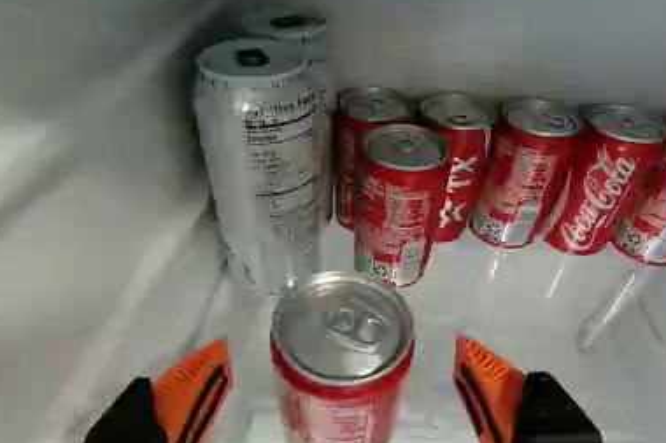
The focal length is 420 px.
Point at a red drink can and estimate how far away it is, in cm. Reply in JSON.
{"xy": [405, 158], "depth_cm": 24.6}
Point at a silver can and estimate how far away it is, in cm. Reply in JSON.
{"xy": [258, 97], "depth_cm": 19.5}
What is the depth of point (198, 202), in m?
0.253
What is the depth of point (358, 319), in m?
0.157
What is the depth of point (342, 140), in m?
0.287
